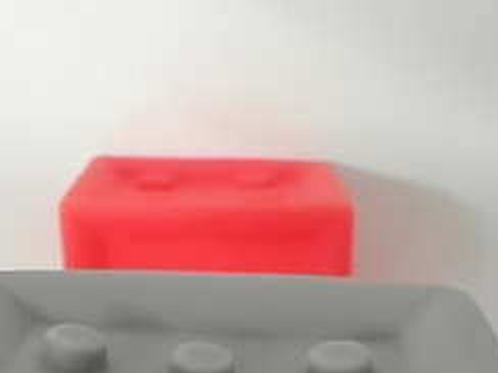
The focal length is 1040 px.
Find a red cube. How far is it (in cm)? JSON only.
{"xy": [136, 213], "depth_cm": 19.0}
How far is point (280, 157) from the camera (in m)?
0.239
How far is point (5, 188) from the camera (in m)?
0.241
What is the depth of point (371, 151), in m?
0.238
